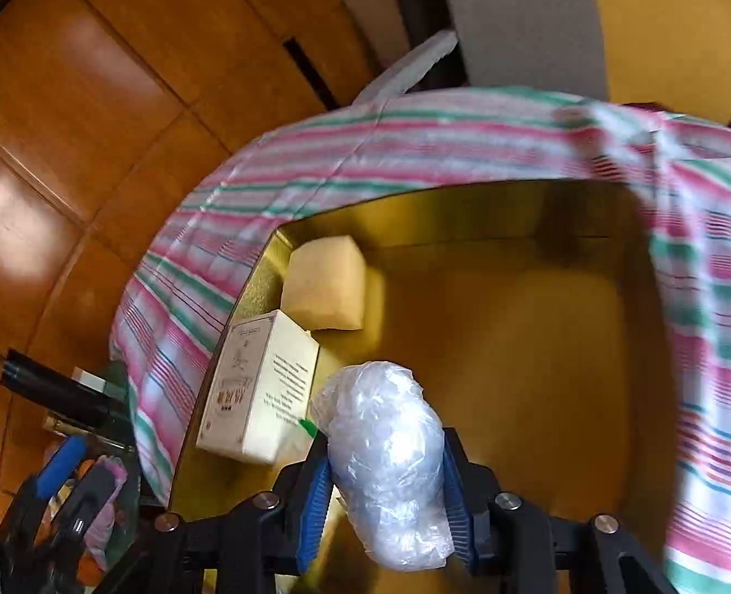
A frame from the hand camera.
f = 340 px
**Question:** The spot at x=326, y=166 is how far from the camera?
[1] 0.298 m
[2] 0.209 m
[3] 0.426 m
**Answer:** [3] 0.426 m

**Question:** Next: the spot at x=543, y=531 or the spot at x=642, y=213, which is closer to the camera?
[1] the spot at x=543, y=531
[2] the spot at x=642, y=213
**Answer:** [1] the spot at x=543, y=531

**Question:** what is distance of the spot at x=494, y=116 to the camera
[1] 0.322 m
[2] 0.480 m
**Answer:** [1] 0.322 m

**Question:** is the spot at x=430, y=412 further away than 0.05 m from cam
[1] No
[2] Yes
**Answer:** [2] Yes

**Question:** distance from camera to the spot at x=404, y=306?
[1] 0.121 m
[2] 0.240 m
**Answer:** [2] 0.240 m

